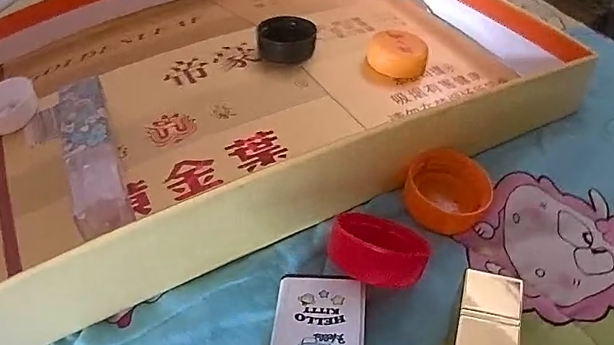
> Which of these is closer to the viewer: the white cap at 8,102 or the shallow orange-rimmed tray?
the shallow orange-rimmed tray
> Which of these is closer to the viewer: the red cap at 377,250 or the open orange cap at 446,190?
the red cap
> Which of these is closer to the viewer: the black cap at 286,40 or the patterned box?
the patterned box
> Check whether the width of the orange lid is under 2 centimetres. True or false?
false
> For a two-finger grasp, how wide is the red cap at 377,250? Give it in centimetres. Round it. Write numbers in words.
three centimetres
